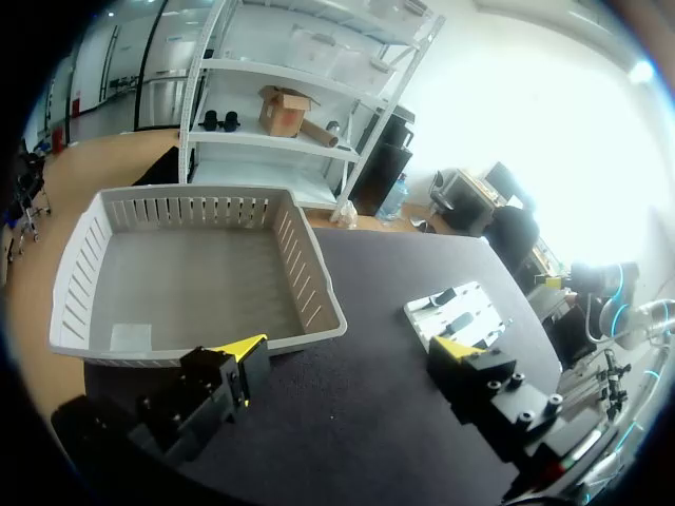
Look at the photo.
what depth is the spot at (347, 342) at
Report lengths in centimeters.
The depth is 28.3 cm.

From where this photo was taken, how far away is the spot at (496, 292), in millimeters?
Maybe 561 mm.

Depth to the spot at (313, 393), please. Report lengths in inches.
Its depth is about 8.5 in.

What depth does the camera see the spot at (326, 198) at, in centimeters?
Its depth is about 165.7 cm.

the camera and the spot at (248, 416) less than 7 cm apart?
No

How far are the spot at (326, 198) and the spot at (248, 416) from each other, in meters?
approx 1.613 m

